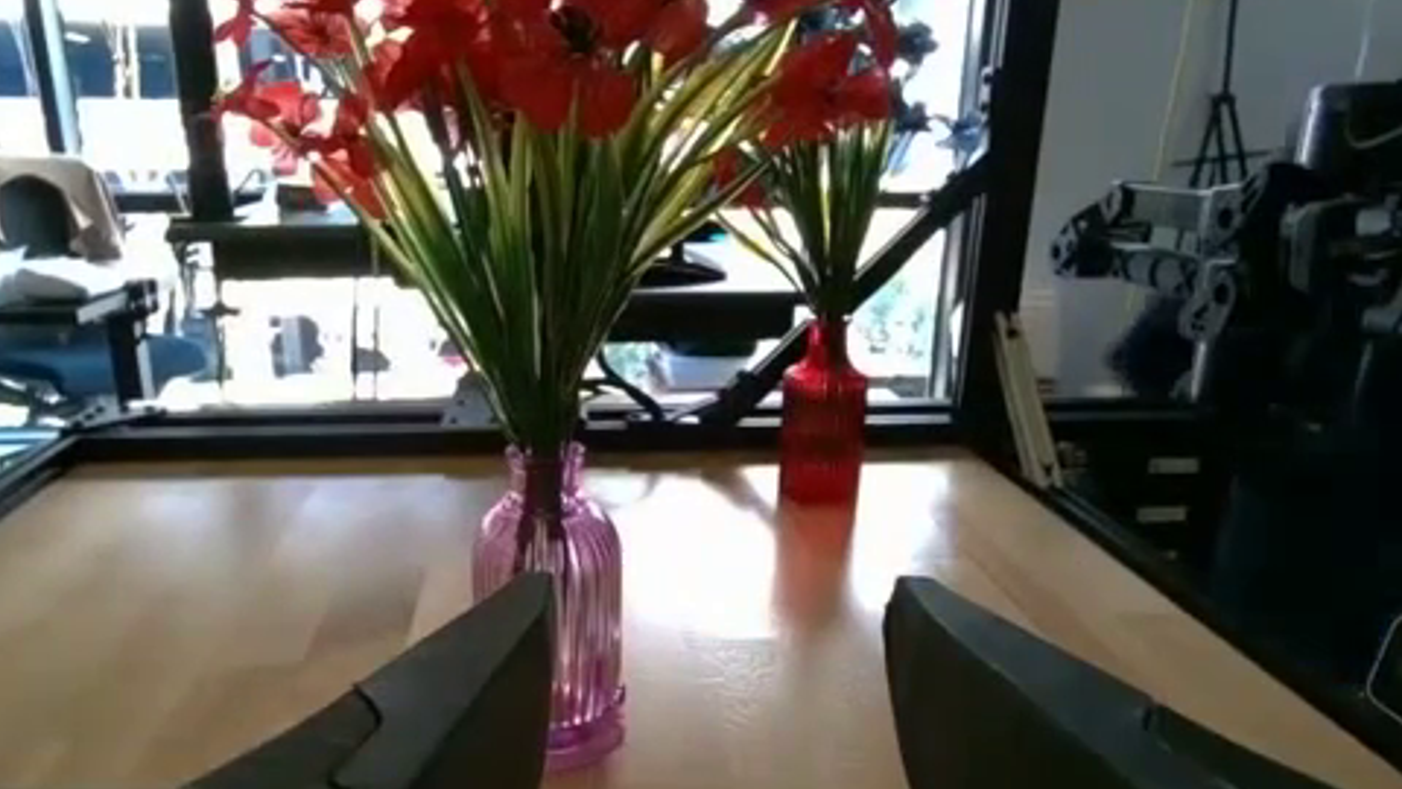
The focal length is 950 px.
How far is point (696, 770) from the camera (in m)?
0.39
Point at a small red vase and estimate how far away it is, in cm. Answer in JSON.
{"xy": [822, 390], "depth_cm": 67.8}
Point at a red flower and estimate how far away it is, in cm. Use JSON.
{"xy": [822, 97], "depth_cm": 28.3}
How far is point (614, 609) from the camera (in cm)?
36.3
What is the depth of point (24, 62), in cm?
290.6
